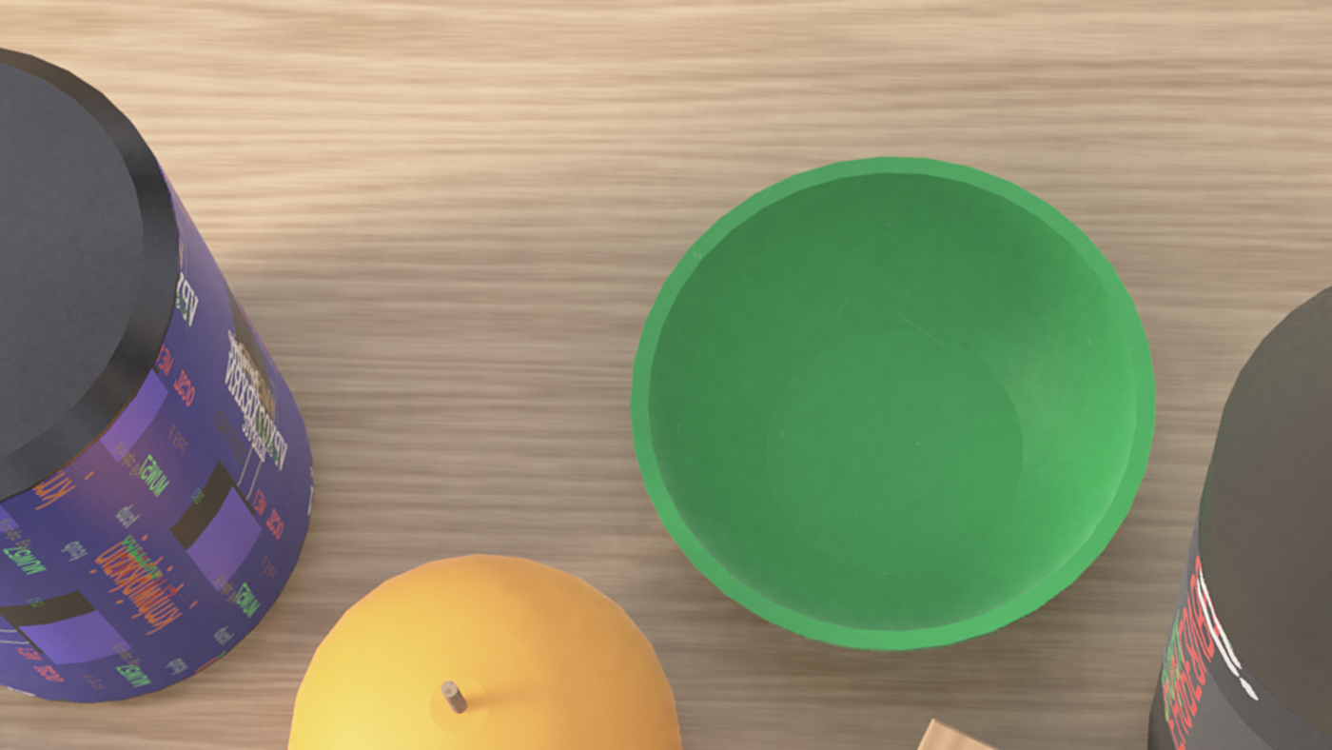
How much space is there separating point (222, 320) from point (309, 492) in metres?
0.070

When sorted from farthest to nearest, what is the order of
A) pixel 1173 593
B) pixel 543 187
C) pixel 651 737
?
pixel 543 187
pixel 1173 593
pixel 651 737

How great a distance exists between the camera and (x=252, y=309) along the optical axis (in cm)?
55.9

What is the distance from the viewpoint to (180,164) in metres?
0.570

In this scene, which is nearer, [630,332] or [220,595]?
[220,595]

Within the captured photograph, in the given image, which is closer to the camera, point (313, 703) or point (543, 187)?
point (313, 703)

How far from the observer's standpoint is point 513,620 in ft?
1.569

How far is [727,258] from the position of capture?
0.527 m

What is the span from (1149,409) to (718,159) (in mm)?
99

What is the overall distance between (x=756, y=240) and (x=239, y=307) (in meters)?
0.089

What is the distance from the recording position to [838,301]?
0.542m

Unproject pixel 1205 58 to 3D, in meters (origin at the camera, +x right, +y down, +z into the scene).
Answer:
(0.097, -0.057, 0.560)

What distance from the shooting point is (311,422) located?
0.550m

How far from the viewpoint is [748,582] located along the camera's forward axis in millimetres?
511

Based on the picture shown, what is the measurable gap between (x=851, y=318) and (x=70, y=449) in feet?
0.516

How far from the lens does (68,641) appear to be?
0.496 metres

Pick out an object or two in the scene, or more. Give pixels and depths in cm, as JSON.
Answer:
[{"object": "bowl", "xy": [892, 404], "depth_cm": 53.8}]

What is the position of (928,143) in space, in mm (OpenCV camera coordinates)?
(47, -41, 559)
